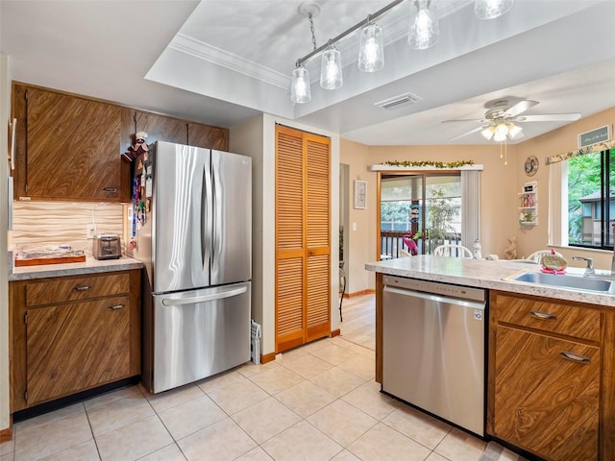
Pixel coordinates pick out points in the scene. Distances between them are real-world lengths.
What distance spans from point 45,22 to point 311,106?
179 cm

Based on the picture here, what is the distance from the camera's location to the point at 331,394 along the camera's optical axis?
7.54 ft

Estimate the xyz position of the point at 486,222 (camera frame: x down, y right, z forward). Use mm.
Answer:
(-145, 3190, 5426)

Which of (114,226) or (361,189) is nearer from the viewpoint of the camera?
(114,226)

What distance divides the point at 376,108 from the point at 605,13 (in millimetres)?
1404

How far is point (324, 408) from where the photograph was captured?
2119 mm

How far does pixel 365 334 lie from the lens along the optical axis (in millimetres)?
3512

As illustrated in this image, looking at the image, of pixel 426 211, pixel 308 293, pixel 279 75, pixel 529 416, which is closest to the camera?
pixel 529 416

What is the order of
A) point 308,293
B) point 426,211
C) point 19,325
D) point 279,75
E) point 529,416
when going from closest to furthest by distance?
1. point 529,416
2. point 19,325
3. point 279,75
4. point 308,293
5. point 426,211

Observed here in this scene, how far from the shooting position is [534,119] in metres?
3.30

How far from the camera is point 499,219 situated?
17.8 ft

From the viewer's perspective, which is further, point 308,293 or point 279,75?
point 308,293

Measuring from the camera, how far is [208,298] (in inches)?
95.6

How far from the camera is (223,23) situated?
2.00 m

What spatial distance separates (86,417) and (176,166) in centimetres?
180

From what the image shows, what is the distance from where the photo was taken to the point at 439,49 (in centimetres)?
181

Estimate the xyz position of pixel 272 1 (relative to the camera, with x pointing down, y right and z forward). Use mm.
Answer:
(-1353, -207, 1800)

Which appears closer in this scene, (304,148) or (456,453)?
(456,453)

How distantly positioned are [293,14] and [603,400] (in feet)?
8.61

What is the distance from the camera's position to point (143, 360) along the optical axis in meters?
2.37

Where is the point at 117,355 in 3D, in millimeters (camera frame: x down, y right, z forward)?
(934, -1413, 2270)

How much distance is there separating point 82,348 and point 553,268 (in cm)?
317

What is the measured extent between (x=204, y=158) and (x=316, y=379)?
2.01m
